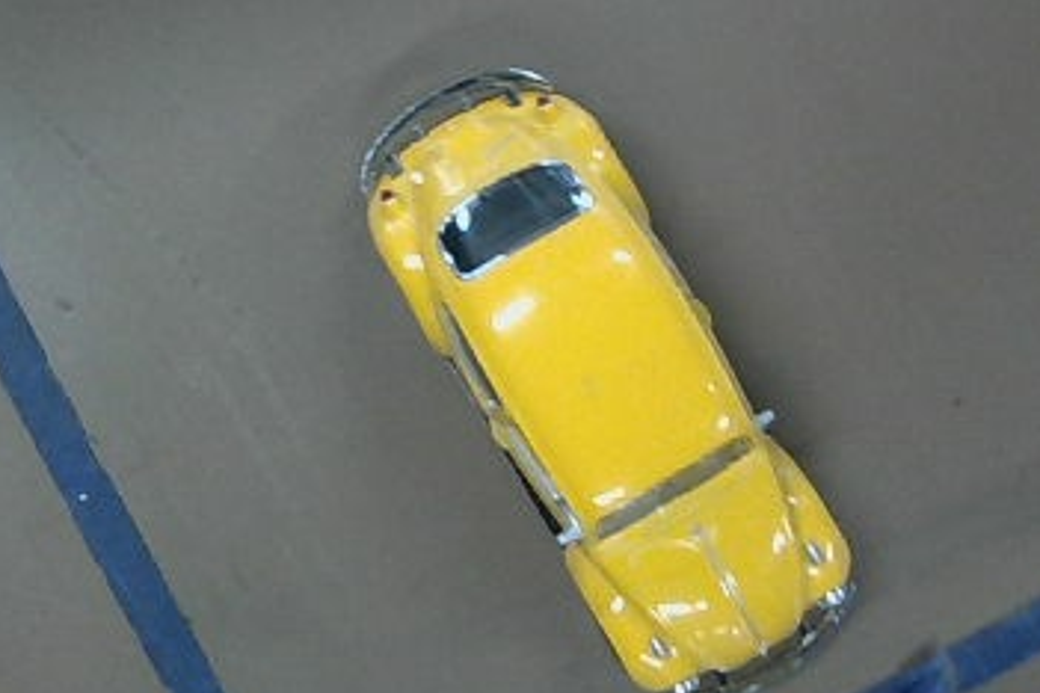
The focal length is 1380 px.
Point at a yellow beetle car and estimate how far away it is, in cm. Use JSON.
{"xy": [709, 558], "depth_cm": 24.8}
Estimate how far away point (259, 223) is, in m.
0.272
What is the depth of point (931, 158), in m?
0.274
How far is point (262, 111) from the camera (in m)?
0.272
